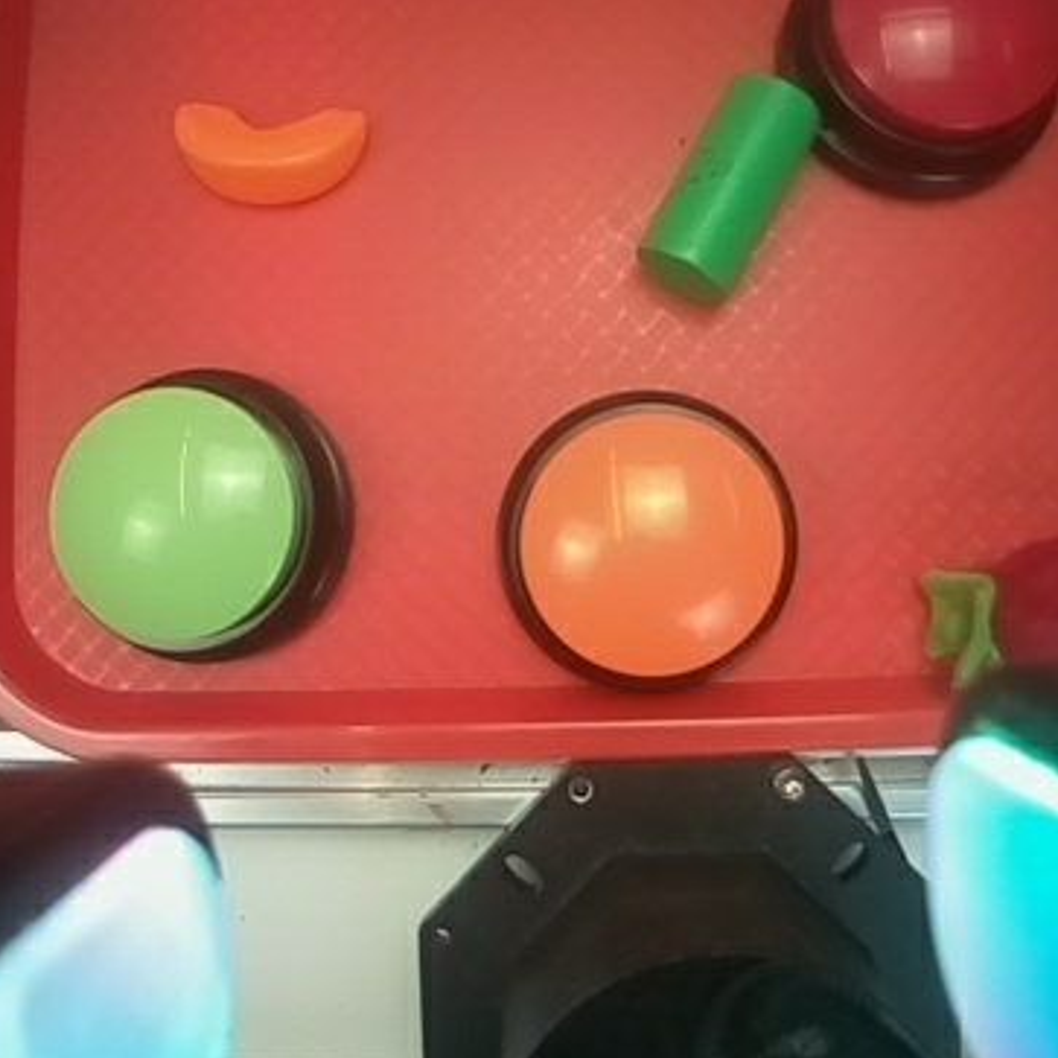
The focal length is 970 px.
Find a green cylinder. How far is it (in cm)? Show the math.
Pixel: (727, 187)
Edges: (673, 290), (790, 82)
Apparent span = √((790 - 673)² + (290 - 82)²) = 239 px
Actual span ≈ 6.9 cm
Distance = focal length × actual span / apparent span = 970 × 6.9 / 239 = 28.0 cm
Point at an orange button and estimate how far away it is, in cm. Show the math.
Pixel: (654, 531)
Edges: (502, 539), (797, 539)
Apparent span = 797 - 502 = 295 px
Actual span ≈ 8.2 cm
Distance = focal length × actual span / apparent span = 970 × 8.2 / 295 = 27.0 cm
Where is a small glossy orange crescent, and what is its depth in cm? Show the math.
Pixel: (272, 150)
Edges: (183, 152), (361, 159)
Apparent span = √((361 - 183)² + (159 - 152)²) = 178 px
Actual span ≈ 5.4 cm
Distance = focal length × actual span / apparent span = 970 × 5.4 / 178 = 29.4 cm
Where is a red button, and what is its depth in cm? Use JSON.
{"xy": [937, 21], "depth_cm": 26.9}
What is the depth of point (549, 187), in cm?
30.2
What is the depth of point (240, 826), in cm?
29.3
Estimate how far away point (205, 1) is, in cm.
30.8
